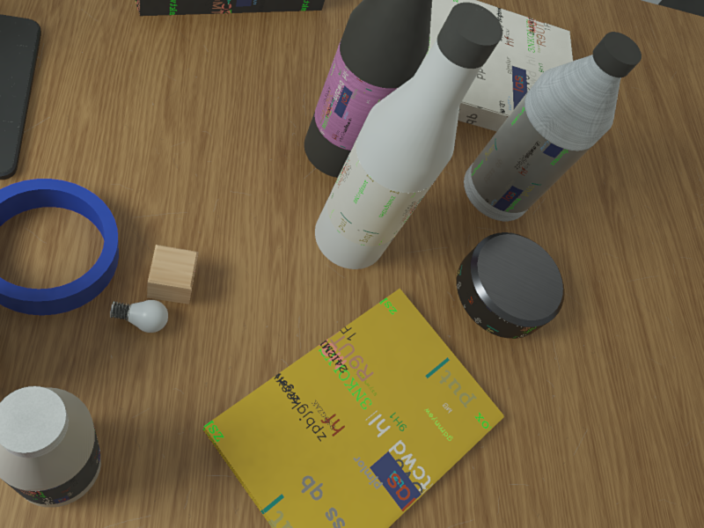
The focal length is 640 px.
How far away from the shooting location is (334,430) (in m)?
0.44

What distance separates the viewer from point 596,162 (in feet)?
2.14

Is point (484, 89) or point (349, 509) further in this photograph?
point (484, 89)

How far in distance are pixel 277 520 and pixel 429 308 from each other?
0.664 ft

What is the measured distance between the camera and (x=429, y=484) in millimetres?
442

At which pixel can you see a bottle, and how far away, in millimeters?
(405, 143), 382 millimeters

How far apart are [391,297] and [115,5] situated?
14.01 inches

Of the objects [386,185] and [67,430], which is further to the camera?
[386,185]

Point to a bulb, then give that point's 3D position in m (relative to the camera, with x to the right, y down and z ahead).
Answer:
[142, 314], at (-0.141, 0.034, 0.426)

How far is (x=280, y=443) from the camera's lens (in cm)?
42.6

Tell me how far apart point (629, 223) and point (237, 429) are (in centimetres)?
43.3

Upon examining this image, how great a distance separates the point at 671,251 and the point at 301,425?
0.42m

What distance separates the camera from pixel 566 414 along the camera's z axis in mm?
510

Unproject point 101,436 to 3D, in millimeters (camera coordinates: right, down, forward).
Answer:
(-159, 109, 404)

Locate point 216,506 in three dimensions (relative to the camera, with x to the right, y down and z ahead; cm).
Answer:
(-8.7, 15.5, 40.5)

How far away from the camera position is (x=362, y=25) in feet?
1.40

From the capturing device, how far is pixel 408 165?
1.283ft

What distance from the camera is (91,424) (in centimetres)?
32.7

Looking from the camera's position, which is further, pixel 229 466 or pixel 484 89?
pixel 484 89
